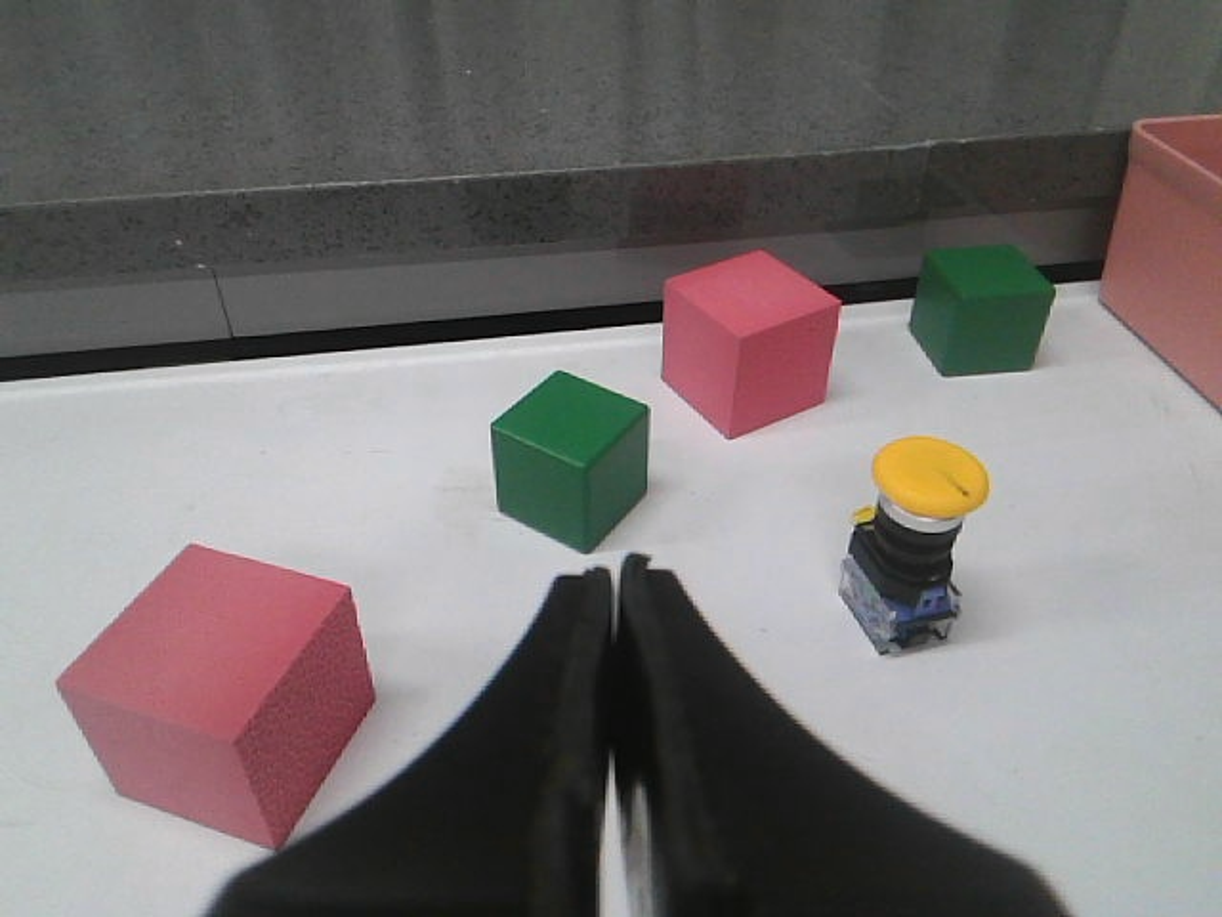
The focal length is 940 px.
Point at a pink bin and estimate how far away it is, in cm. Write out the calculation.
Position in the image: (1165, 249)
Edges: (1160, 119), (1160, 356)
Size in pixels = 356 - 119 = 237 px
Actual size: about 12.2 cm
Distance = focal length * actual size / size in pixels = 940 * 12.2 / 237 = 48.4 cm
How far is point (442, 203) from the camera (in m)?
0.462
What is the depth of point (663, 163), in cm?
47.1
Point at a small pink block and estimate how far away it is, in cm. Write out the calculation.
Position in the image: (222, 692)
Edges: (144, 802), (292, 572)
Size in pixels = sqrt((292 - 144)^2 + (802 - 572)^2) = 274 px
Actual size: about 8.4 cm
Distance = focal length * actual size / size in pixels = 940 * 8.4 / 274 = 28.8 cm
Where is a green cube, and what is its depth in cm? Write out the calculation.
Position in the image: (569, 447)
Edges: (534, 529), (601, 389)
Size in pixels = sqrt((601 - 534)^2 + (529 - 389)^2) = 155 px
Actual size: about 6.6 cm
Distance = focal length * actual size / size in pixels = 940 * 6.6 / 155 = 40.0 cm
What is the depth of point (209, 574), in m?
0.305
